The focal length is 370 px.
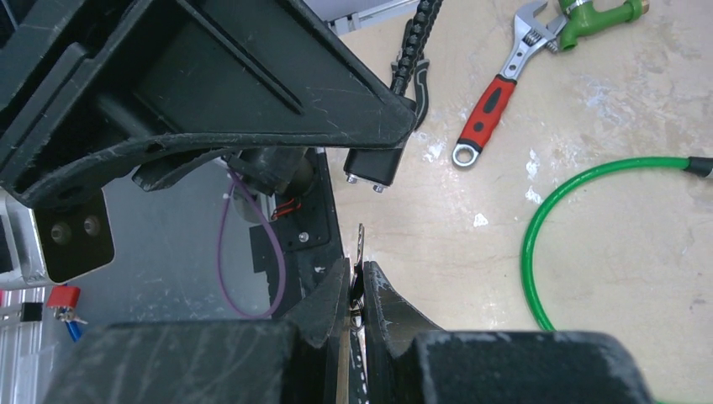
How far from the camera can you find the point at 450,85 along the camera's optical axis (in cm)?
50.4

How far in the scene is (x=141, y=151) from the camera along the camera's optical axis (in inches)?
4.35

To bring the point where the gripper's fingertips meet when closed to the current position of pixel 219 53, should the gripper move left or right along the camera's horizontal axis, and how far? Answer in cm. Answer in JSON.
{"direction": "left", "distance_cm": 4.3}

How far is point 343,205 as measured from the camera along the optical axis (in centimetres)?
50.1

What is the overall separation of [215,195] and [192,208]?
0.142 ft

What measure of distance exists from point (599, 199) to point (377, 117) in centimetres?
40.9

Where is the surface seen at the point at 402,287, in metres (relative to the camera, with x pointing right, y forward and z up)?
(0.049, 0.456, -0.100)

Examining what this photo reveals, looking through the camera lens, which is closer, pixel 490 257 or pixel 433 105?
pixel 490 257

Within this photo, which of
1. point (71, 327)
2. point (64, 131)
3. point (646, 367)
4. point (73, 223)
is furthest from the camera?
point (71, 327)

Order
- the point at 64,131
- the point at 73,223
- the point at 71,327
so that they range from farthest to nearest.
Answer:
the point at 71,327 > the point at 73,223 > the point at 64,131

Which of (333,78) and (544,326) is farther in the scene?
(544,326)

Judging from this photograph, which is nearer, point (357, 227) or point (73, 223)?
point (73, 223)

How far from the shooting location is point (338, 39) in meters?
0.112

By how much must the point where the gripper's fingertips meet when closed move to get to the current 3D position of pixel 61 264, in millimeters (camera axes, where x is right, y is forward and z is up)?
(-124, 3, 2)

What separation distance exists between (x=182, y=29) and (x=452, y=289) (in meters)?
0.398

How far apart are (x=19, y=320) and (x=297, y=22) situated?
708 millimetres

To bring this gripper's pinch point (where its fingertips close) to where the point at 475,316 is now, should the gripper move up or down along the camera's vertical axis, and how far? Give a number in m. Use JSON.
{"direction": "down", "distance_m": 0.102}

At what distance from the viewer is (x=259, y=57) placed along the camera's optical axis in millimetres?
114

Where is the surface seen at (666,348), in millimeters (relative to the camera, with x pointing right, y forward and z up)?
(315, 374, -146)

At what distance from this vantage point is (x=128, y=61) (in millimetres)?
105

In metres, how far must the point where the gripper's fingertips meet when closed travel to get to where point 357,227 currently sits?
0.341

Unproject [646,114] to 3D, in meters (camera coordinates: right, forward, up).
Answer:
(0.340, 0.432, 0.111)

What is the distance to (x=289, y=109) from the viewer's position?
0.117 metres

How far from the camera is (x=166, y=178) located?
16.5cm

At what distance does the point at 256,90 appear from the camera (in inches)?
4.55

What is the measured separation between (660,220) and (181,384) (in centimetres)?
50.9
